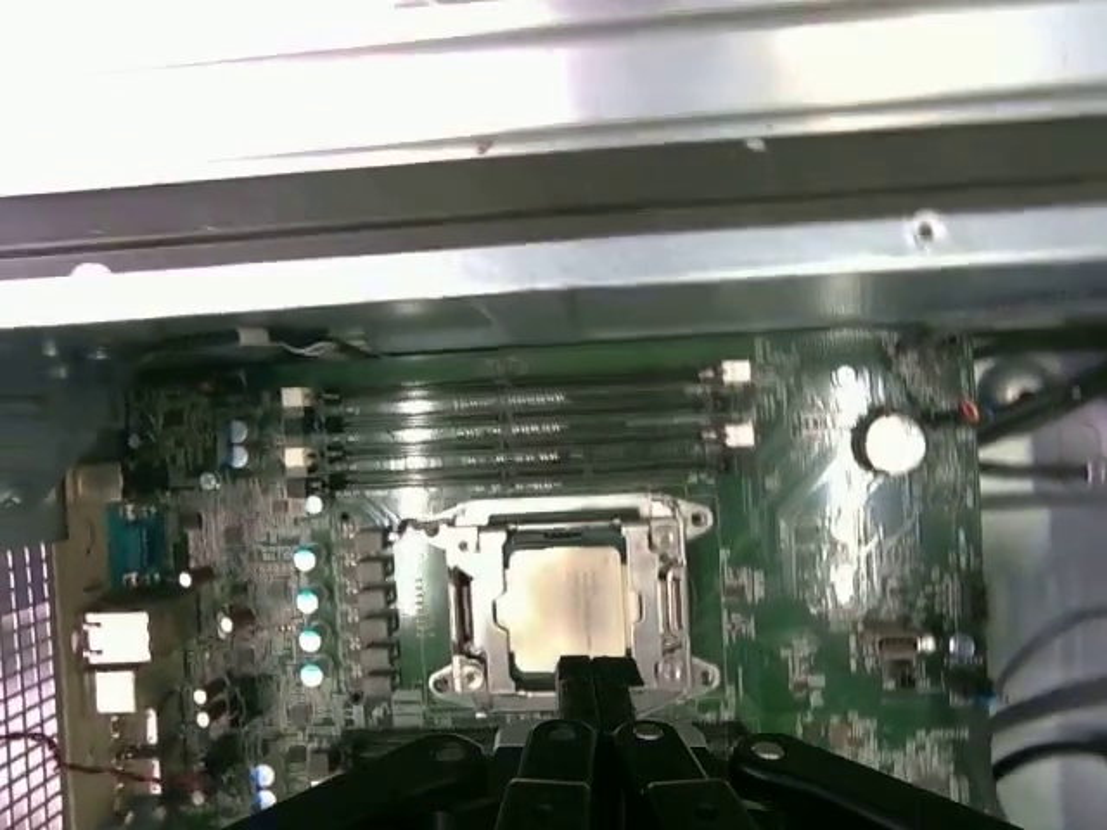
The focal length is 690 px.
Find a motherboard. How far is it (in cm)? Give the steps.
Location: (367, 549)
Endpoints: (108, 592), (981, 564)
Span in pixels = sqrt((981 - 108)^2 + (592 - 564)^2) = 873 px
Physical span ≈ 31.0 cm
Distance from the camera = focal length * physical span / span in pixels = 690 * 31.0 / 873 = 24.5 cm
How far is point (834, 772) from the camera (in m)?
0.10
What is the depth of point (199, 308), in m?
0.10
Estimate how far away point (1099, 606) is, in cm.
24.7
